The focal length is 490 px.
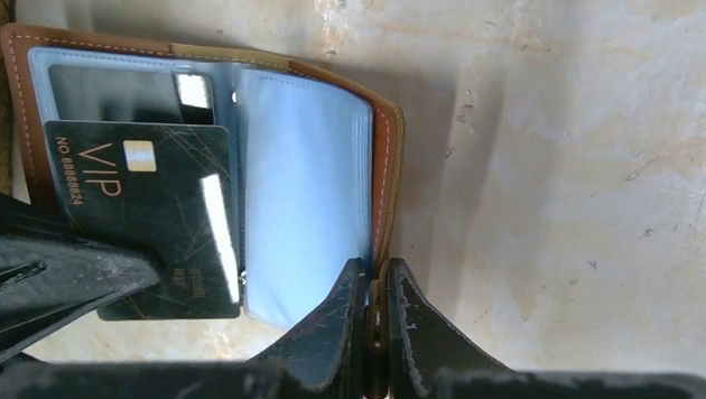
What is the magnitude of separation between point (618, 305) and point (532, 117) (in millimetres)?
63

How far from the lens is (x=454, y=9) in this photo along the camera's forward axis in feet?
0.434

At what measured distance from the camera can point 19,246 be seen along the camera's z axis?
0.543ft

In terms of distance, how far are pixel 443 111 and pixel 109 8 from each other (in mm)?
134

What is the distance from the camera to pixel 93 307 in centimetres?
18.3

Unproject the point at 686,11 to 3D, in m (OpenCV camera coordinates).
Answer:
(0.079, -0.045, 0.108)

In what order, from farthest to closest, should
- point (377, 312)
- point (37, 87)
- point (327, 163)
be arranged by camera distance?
1. point (37, 87)
2. point (327, 163)
3. point (377, 312)

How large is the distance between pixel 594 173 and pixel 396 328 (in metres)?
0.078

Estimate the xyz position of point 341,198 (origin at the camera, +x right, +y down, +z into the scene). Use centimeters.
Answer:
(-0.3, 0.0, 14.5)

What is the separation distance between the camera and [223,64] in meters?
0.155

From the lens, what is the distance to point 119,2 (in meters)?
0.185

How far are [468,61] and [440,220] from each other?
0.168ft

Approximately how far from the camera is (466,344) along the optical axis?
8.0cm

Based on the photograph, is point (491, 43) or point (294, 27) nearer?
point (491, 43)

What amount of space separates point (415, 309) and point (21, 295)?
0.485 ft

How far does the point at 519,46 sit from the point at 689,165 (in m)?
0.054

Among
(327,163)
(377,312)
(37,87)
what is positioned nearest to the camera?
(377,312)

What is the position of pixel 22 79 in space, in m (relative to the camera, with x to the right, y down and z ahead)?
(-0.110, -0.040, 0.170)

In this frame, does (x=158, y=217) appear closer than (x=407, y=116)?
No

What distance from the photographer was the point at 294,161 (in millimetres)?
153

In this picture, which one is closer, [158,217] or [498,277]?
[498,277]

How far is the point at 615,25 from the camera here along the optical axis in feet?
0.380

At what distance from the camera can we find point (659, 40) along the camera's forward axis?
11.2 cm
